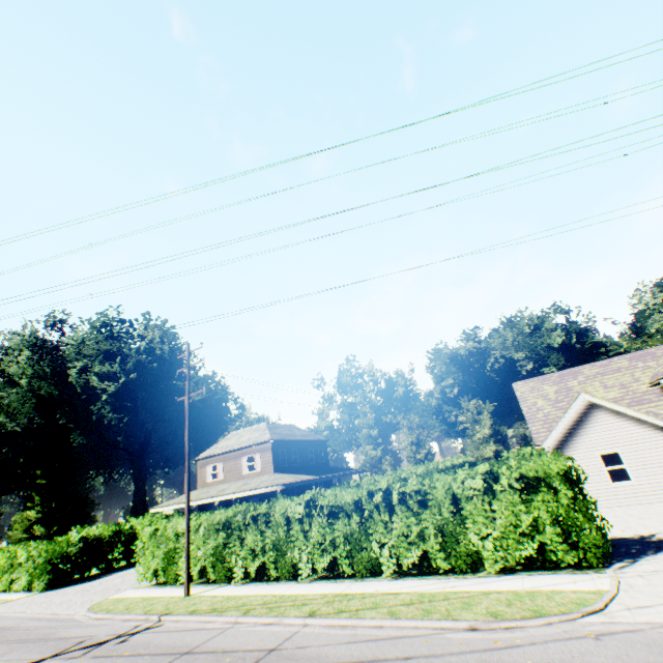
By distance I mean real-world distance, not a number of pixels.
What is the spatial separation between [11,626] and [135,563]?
14229 mm

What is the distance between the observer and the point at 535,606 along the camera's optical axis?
7.98m

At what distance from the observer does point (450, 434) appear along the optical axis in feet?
193

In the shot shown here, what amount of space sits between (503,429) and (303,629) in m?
27.8

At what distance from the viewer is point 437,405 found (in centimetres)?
5744

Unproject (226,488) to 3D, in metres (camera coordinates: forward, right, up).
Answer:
(30.62, -9.71, -14.50)

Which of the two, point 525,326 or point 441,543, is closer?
point 441,543

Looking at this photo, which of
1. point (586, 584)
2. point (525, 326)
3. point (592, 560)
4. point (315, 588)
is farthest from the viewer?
point (525, 326)

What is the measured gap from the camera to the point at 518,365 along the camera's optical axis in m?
59.5

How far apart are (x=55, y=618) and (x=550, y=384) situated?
99.2 feet

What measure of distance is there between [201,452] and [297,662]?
5811 centimetres

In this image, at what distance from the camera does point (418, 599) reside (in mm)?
9656

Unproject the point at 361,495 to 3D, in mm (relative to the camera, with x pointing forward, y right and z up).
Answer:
(13484, 1201, -6679)

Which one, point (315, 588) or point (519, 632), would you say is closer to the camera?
point (519, 632)

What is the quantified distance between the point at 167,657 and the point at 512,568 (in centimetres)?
1077

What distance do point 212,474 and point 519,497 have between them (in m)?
31.3

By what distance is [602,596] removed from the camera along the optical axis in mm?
7879

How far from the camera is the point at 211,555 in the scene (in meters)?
16.1

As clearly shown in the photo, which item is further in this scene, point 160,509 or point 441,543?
point 160,509

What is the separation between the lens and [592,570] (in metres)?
9.49

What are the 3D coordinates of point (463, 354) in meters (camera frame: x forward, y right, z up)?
(56.75, 22.61, -3.99)

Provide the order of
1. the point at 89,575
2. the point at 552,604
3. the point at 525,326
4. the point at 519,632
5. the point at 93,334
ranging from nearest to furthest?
1. the point at 519,632
2. the point at 552,604
3. the point at 89,575
4. the point at 93,334
5. the point at 525,326

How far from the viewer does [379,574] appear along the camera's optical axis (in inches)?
510
